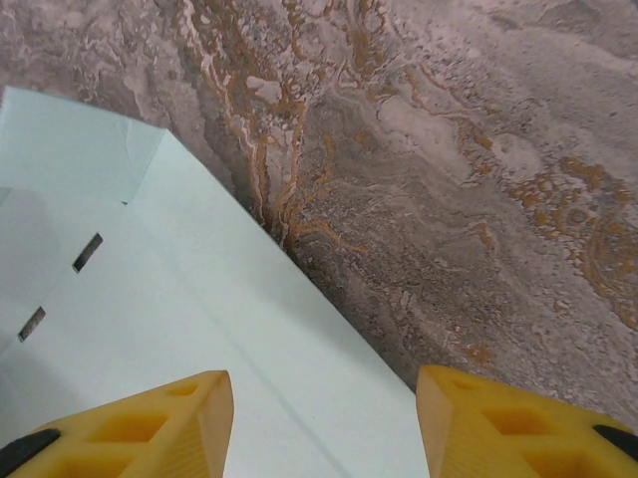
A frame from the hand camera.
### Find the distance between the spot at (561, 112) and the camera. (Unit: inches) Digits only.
4.8

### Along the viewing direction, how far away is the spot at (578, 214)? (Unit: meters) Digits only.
0.121

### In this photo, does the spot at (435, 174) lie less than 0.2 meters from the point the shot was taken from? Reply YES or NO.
YES

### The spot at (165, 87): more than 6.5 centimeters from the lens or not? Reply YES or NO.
YES

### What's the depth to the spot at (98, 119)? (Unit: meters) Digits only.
0.134

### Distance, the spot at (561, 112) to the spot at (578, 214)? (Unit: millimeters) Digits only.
33

